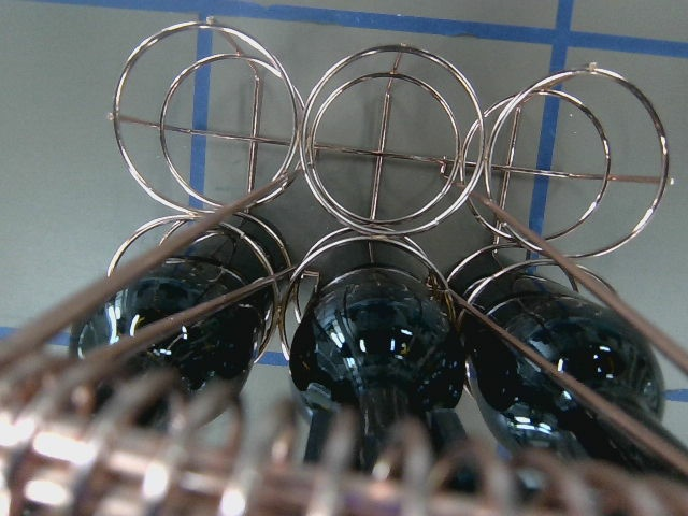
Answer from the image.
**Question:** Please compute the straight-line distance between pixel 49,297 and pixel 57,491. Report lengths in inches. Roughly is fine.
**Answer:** 12 in.

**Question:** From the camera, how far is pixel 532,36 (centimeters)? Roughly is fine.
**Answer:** 33 cm.

